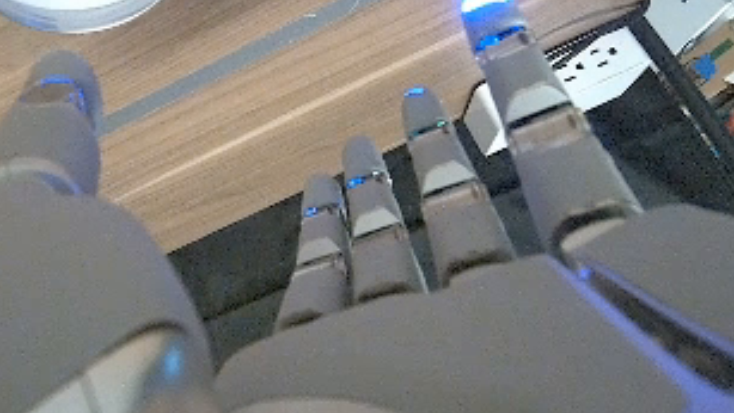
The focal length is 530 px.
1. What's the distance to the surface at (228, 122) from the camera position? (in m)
Somewhere near 0.341 m.
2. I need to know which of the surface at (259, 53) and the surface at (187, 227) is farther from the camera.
The surface at (187, 227), it's more distant.
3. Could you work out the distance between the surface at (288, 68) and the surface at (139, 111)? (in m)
About 0.093 m apart.
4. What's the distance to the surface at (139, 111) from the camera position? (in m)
Roughly 0.283 m.
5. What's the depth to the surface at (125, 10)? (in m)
0.204 m.
